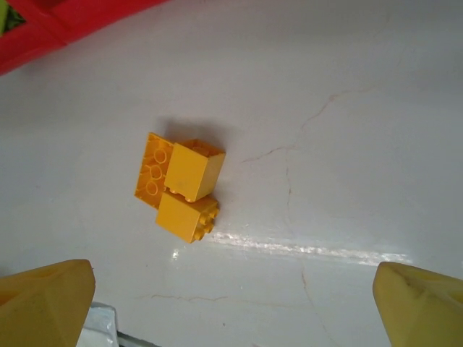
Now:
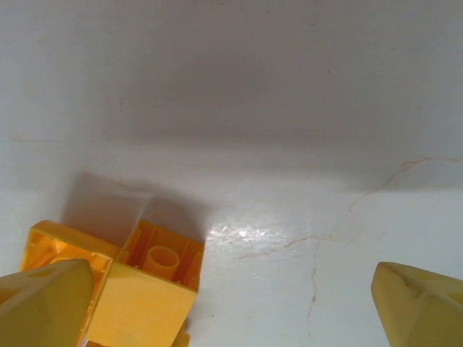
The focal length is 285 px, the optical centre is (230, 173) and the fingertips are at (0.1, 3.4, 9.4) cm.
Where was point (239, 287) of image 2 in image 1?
[245, 181]
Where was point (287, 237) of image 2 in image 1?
[269, 147]
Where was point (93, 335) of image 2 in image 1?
[167, 182]
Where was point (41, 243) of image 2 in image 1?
[153, 141]
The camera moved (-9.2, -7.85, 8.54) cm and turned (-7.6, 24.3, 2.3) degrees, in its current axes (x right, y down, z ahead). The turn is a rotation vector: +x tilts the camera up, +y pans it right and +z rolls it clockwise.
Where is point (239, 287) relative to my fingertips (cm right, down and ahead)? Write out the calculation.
In image 1: (245, 181)
Lens distortion: small
With the camera's turn undone = (245, 181) rotated by (7.6, -24.3, -2.3) degrees = (118, 144)
Shift in y = 144 - 287 = -143 px
Pixels from centre = 144 - 173 = -29 px
Depth = (focal length * move down - pixels from centre * move ahead) / shift = (285 * (-7.85) - (-29) * 8.54) / (-143) = (-2237.25 - (-247.66)) / (-143) = -1989.59 / (-143) = 13.9 cm
Right of the camera = (x - centre x) * depth / focal length = (239 - 230) * 13.9 / 285 = 0.4 cm
Down from the camera = (y - centre y) * depth / focal length = (287 - 173) * 13.9 / 285 = 5.6 cm
From the fingertips = (right, down, depth) - fingertips = (0.4, 5.6, 13.9) - (0.1, 3.4, 9.4) = (0.3, 2.2, 4.5) cm
If I closed now, would that point be between the fingertips? no
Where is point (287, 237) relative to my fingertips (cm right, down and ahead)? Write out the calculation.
In image 1: (269, 147)
Lens distortion: small
With the camera's turn undone = (269, 147) rotated by (7.6, -24.3, -2.3) degrees = (143, 107)
Shift in x = 143 - 287 = -144 px
Pixels from centre = 143 - 230 = -87 px
Depth = (focal length * move right - pixels from centre * move ahead) / shift = (285 * (-9.2) - (-87) * 8.54) / (-144) = (-2622 - (-742.98)) / (-144) = -1879.02 / (-144) = 13.0 cm
Right of the camera = (x - centre x) * depth / focal length = (287 - 230) * 13.0 / 285 = 2.6 cm
Down from the camera = (y - centre y) * depth / focal length = (237 - 173) * 13.0 / 285 = 2.9 cm
From the fingertips = (right, down, depth) - fingertips = (2.6, 2.9, 13.0) - (0.1, 3.4, 9.4) = (2.5, -0.5, 3.6) cm
If I closed now, would that point be between the fingertips? no
